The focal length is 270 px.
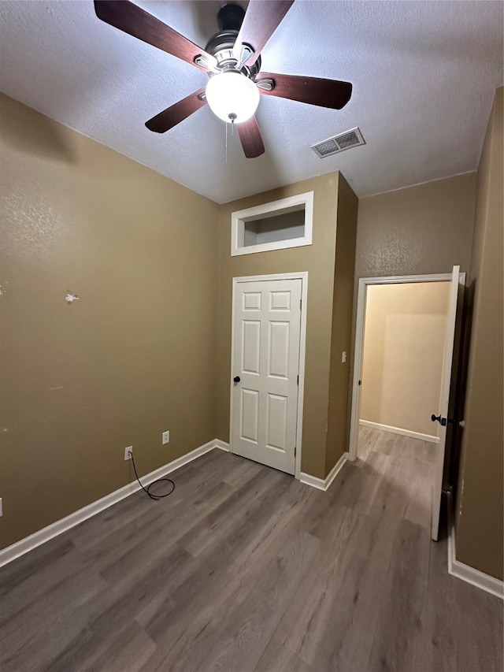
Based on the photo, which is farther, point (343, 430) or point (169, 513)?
point (343, 430)

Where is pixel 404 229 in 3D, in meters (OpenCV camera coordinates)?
(1.48, -1.03, 2.59)

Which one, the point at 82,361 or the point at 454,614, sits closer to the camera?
the point at 454,614

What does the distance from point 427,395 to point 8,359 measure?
14.3ft

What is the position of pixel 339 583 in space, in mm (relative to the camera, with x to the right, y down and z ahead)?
(530, 1492, 1617)

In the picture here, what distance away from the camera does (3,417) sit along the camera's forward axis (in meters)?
1.66

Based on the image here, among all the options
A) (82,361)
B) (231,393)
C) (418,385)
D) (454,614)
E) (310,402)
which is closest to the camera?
(454,614)

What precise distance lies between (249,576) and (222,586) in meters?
0.17

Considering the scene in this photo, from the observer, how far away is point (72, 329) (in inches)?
76.6

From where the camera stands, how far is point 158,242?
2.47m

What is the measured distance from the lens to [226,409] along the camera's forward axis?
3.16m

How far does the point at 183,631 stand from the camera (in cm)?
135

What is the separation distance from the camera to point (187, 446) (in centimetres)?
289

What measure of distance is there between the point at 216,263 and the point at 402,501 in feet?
9.74

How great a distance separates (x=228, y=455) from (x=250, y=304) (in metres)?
1.74

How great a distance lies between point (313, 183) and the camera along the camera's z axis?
2461mm

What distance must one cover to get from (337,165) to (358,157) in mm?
175

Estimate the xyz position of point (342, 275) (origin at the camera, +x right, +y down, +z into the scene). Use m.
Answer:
(0.87, -0.58, 2.58)

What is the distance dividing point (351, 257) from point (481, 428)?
6.00ft

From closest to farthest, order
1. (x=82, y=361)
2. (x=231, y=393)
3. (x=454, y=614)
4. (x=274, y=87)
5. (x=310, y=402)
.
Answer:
(x=274, y=87)
(x=454, y=614)
(x=82, y=361)
(x=310, y=402)
(x=231, y=393)

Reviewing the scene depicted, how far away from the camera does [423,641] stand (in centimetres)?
133

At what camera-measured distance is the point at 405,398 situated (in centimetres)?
376

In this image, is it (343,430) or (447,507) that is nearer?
(447,507)
